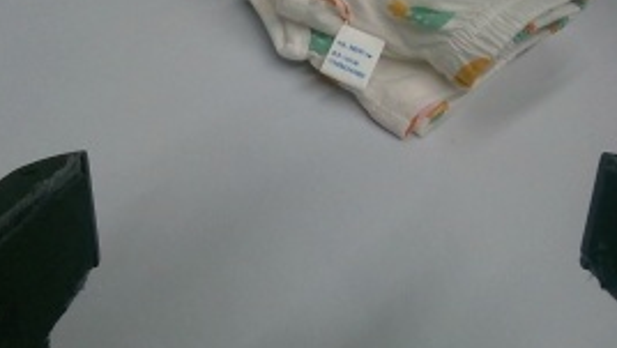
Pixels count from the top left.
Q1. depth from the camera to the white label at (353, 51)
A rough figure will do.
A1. The white label at (353, 51) sits 9 in from the camera.

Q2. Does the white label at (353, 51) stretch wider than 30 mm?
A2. No

